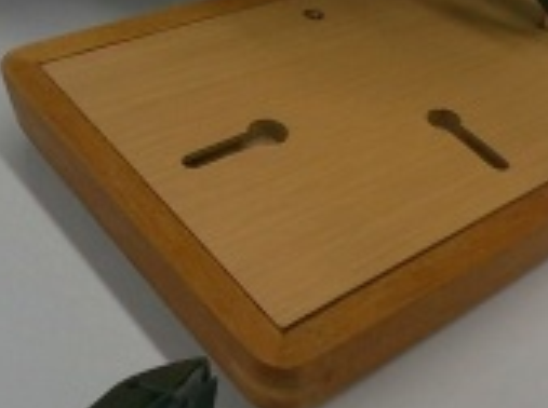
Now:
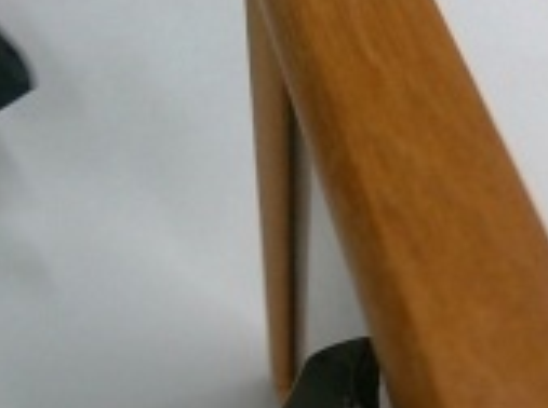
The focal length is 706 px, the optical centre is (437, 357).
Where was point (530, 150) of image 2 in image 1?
out of view
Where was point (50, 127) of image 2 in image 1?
out of view
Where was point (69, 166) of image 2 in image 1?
out of view
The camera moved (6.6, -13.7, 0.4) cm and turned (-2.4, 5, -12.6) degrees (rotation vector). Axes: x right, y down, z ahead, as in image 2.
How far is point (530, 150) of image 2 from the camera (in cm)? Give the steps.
Same point in image 1: out of view, so can't triangulate
Depth ≈ 36.0 cm
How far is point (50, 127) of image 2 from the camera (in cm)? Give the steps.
Same point in image 1: out of view, so can't triangulate
Depth ≈ 26.4 cm
